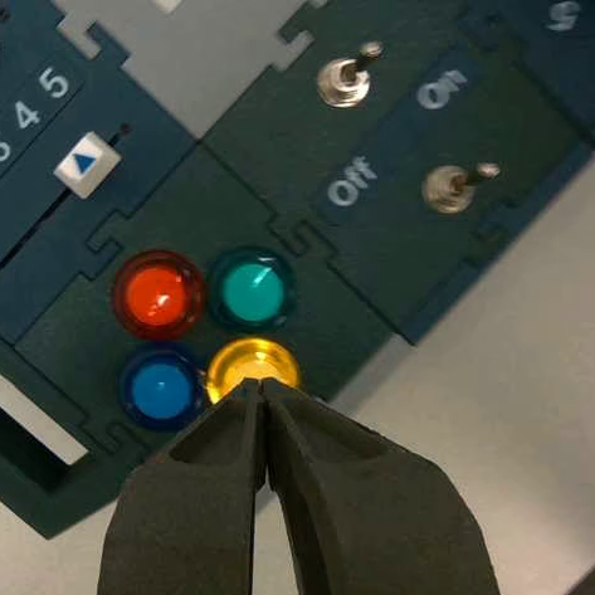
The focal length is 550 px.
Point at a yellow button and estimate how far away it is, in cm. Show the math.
Position in the image: (253, 362)
Edges: (206, 374), (294, 359)
Size in pixels = sqrt((294 - 206)^2 + (374 - 359)^2) = 89 px
Real size ≈ 3.2 cm
Distance from the camera = focal length * real size / size in pixels = 550 * 3.2 / 89 = 19.8 cm
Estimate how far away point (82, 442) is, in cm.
19.9
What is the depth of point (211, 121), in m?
0.19
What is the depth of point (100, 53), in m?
0.19
